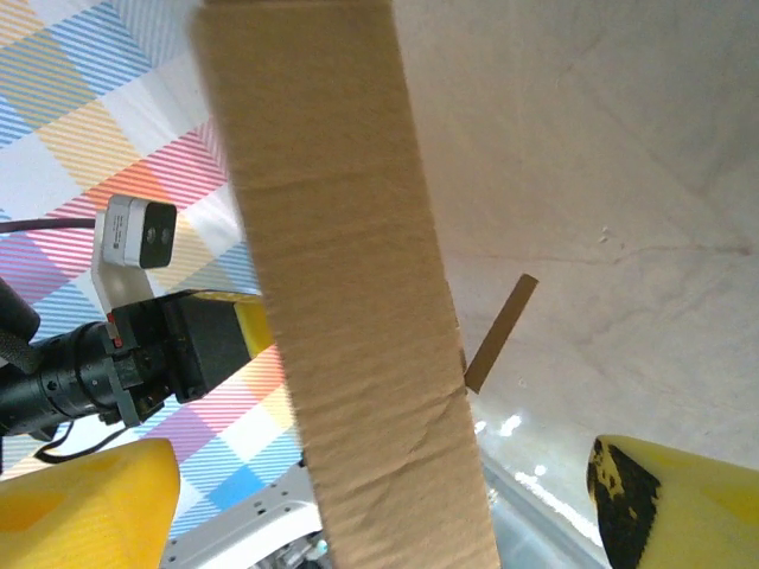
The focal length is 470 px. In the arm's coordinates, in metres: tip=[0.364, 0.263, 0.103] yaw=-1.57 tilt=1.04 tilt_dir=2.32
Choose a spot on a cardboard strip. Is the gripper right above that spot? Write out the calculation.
Cardboard strip: pixel (356, 356)
Spot straight below the gripper: (657, 224)
Offset right in the picture ≈ -0.019 m
Offset up in the picture ≈ 0.005 m (as if seen from straight overhead; perspective puts the point's pixel below the landing spot)
Picture right, in the arm's axes = (cos(yaw), sin(yaw)) = (cos(-1.57), sin(-1.57)) = (0.001, -1.000)
Picture up, in the arm's axes = (-sin(yaw), cos(yaw)) = (1.000, 0.001)
Move = offset right × picture right + offset up × picture up = -0.019 × (0.001, -1.000) + 0.005 × (1.000, 0.001) = (0.005, 0.019) m
Goal = tip + move = (0.364, 0.263) + (0.005, 0.019) = (0.369, 0.282) m
Distance to move = √(0.005² + 0.019²) = 0.01965 m
Lined up (within 0.02 m)? 0.01965 < 0.02, so yes
